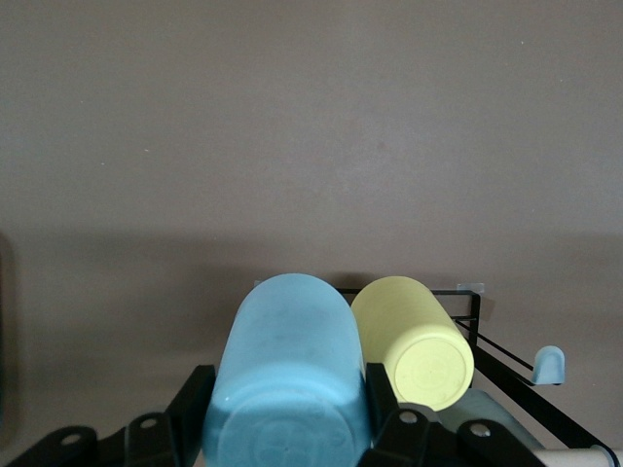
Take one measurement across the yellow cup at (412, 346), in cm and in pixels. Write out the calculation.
True size ≈ 10.0 cm
Edges: (367, 285), (454, 402)
Size in pixels = √((454 - 367)² + (402 - 285)²) = 146 px
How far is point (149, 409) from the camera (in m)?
0.37
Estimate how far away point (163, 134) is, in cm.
34.3
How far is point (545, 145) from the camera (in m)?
0.39
